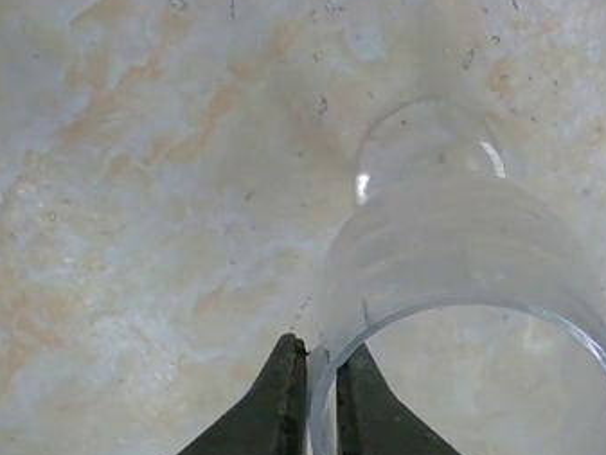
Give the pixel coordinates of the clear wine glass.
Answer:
(475,265)

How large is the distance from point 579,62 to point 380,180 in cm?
9.2

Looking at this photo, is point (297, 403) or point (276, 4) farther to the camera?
point (276, 4)

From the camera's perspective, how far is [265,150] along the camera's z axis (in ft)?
0.956

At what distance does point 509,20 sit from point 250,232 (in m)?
0.135

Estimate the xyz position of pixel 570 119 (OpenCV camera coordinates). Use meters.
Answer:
(0.110, -0.044, 0.288)

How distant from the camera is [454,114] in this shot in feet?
0.942

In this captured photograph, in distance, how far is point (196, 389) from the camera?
32.4 cm

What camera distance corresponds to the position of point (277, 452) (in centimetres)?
8.6

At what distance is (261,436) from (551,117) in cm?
23.4

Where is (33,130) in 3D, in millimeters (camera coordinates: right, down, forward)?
(-109, -39, 289)

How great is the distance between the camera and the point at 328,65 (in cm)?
28.2

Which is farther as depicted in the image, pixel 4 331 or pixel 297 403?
pixel 4 331

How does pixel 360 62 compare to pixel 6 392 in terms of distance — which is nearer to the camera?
pixel 360 62

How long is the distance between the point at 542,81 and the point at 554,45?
14 millimetres

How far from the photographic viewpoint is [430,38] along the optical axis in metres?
0.279

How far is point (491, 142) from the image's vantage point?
290mm

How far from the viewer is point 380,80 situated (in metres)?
0.283
